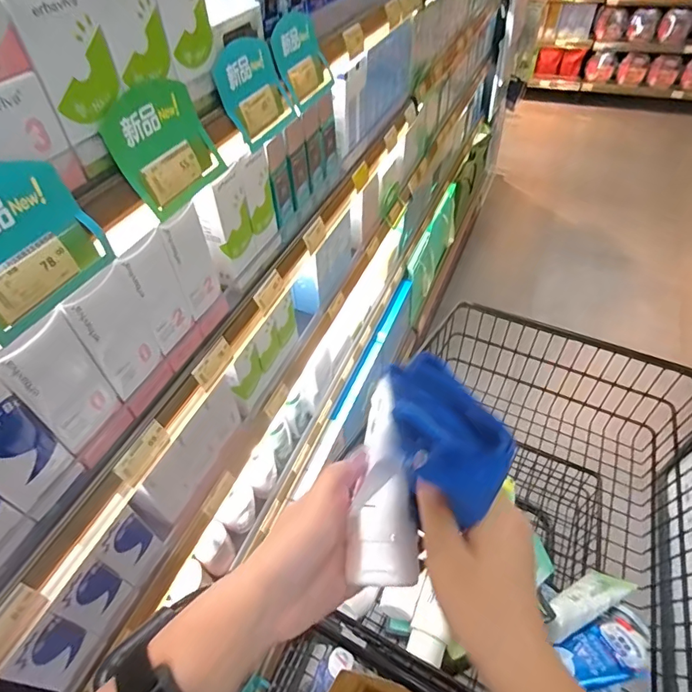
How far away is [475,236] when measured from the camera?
2.37m

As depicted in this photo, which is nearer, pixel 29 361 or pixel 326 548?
pixel 326 548

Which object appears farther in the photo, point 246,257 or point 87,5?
point 246,257

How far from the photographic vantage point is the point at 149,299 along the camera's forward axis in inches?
17.97

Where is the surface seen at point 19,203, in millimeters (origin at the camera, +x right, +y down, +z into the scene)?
(-224, -97, 312)

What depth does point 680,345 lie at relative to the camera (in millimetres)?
1949

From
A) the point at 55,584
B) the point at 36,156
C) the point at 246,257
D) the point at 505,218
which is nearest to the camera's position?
the point at 36,156

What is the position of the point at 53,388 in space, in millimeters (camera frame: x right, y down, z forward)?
(-245, 36, 381)

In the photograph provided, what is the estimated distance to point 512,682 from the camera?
0.22 m

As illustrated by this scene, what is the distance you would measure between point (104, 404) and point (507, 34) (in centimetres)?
203.7

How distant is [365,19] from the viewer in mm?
720

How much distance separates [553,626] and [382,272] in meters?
0.92

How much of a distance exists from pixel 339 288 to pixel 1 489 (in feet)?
2.21

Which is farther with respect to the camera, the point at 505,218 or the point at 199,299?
the point at 505,218

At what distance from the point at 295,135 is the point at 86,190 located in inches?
14.05

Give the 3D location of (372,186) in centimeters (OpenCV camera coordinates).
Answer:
(5.7, -35.0, 99.9)

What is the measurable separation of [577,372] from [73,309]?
70.3cm

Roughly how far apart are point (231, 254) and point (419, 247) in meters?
1.04

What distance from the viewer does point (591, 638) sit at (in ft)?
1.77

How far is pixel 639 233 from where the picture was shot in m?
2.40

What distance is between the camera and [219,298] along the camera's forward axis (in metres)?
0.56

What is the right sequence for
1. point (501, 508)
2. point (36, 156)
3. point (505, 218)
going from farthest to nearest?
point (505, 218) → point (36, 156) → point (501, 508)

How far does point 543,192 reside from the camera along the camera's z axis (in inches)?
101.75
